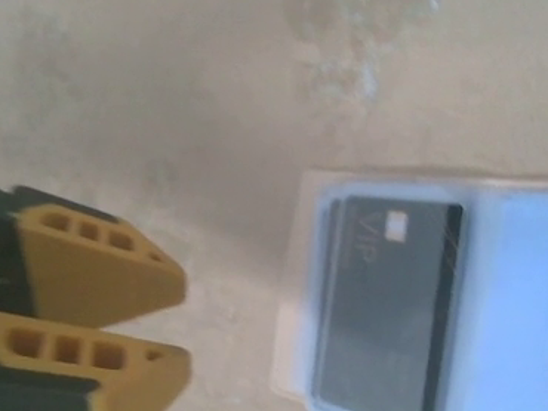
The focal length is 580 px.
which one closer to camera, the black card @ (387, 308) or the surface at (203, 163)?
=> Pretty sure it's the black card @ (387, 308).
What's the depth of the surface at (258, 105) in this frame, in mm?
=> 307 millimeters or so.
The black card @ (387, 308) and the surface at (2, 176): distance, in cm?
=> Somewhere around 41.3 centimeters.
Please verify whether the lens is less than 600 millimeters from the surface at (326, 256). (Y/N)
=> Y
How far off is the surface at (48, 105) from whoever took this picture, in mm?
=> Somewhere near 476 millimeters.
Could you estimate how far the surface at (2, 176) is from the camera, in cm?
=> It's roughly 52.2 centimeters from the lens.
